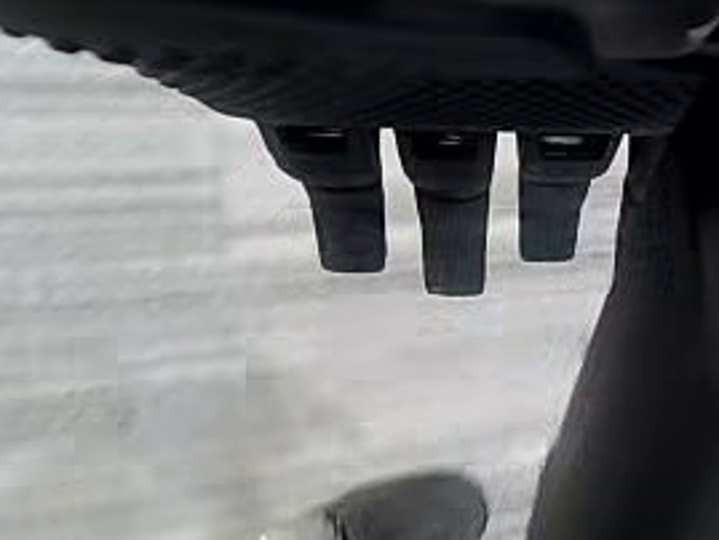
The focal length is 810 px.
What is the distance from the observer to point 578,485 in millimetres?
81

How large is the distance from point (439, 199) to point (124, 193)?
0.46 m

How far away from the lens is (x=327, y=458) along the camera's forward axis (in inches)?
22.20

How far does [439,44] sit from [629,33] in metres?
0.01

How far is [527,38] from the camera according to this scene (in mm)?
63

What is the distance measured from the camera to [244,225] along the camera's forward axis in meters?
0.59

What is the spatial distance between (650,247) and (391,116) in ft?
0.11

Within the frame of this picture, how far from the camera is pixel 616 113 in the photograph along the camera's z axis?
0.255 feet

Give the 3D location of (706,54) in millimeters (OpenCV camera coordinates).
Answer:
(28, -18, 62)

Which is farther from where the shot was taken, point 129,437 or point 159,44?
point 129,437

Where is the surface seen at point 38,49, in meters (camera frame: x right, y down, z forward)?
(-0.208, -0.148, 0.607)

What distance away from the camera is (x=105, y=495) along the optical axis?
0.56 meters

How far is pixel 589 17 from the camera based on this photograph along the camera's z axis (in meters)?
0.06

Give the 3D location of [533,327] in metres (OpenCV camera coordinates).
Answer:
(0.128, 0.043, 0.587)

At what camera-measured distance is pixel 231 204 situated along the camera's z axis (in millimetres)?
594

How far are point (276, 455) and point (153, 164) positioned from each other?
21.5 centimetres

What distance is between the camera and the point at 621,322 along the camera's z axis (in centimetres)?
7.4

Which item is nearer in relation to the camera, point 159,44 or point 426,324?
point 159,44

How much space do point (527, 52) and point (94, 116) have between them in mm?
575

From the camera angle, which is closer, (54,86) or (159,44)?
(159,44)
